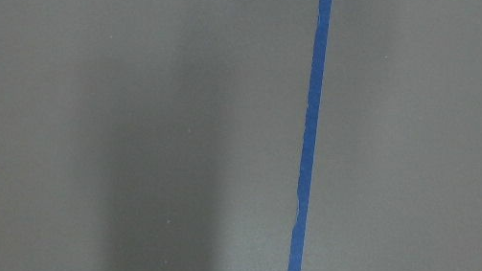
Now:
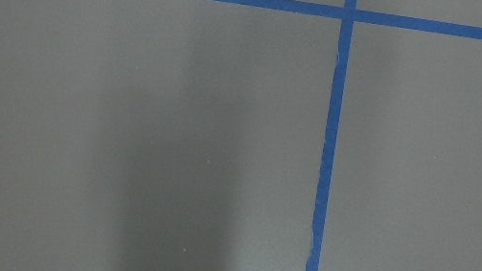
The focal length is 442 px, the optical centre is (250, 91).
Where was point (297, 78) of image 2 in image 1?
[277, 41]
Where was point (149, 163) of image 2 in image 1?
[128, 135]
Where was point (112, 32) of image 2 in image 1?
[82, 0]
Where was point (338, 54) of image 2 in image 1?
[319, 15]
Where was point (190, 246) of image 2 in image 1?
[173, 218]
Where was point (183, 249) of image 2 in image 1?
[166, 221]
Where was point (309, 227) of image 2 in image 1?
[294, 193]
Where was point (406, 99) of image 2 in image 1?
[390, 59]
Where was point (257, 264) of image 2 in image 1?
[242, 233]
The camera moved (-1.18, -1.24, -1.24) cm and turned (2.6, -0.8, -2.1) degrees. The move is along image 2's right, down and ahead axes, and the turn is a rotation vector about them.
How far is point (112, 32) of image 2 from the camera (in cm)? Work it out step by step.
In image 1: (82, 0)
Lens distortion: small
Without the rotation = (82, 0) rotated by (-2.6, 0.8, 2.1) degrees = (93, 15)
Shift in x = 93 - 112 = -19 px
Pixels from centre = 93 - 250 = -157 px
Depth = (focal length * move right - pixels from centre * move ahead) / shift = (442 * (-1.18) - (-157) * (-1.24)) / (-19) = (-521.56 - 194.68) / (-19) = -716.24 / (-19) = 37.7 cm
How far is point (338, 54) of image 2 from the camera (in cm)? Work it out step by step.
In image 1: (319, 15)
Lens distortion: small
Without the rotation = (319, 15) rotated by (-2.6, 0.8, 2.1) degrees = (327, 38)
Shift in y = 38 - 54 = -16 px
Pixels from centre = 38 - 91 = -53 px
Depth = (focal length * move down - pixels from centre * move ahead) / shift = (442 * (-1.24) - (-53) * (-1.24)) / (-16) = (-548.08 - 65.72) / (-16) = -613.8 / (-16) = 38.4 cm
